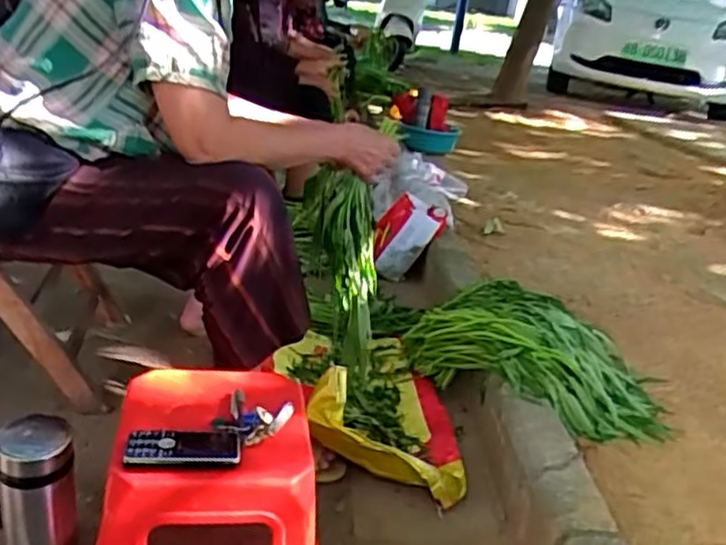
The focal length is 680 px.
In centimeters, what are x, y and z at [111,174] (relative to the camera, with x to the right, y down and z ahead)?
(-35.4, -13.8, 95.4)

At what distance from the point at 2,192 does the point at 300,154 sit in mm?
418

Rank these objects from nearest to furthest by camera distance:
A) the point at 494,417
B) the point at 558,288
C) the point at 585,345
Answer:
the point at 494,417, the point at 585,345, the point at 558,288

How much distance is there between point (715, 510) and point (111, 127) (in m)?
1.062

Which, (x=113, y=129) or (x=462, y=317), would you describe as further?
(x=462, y=317)

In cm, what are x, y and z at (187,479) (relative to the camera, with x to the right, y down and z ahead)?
(-18.8, 22.2, 72.9)

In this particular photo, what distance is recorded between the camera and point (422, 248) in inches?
68.40

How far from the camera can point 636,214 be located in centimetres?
247.5

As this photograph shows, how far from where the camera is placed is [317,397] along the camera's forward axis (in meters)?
1.038

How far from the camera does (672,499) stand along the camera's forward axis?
1058 millimetres

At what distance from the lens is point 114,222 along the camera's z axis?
965 millimetres

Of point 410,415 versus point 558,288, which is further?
point 558,288

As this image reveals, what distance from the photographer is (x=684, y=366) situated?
1.469 meters

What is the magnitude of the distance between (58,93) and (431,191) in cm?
149.2

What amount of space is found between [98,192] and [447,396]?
30.02 inches

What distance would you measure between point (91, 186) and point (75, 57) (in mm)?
174

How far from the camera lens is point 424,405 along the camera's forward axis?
4.200ft

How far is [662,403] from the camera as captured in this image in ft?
4.349

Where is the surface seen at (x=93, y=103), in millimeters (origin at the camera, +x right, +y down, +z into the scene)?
(-381, -239, 958)

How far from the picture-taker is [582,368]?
4.072ft

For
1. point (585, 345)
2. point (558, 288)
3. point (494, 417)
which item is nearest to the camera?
point (494, 417)

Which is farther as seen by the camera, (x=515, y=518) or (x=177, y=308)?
(x=177, y=308)

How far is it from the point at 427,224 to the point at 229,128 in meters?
0.826
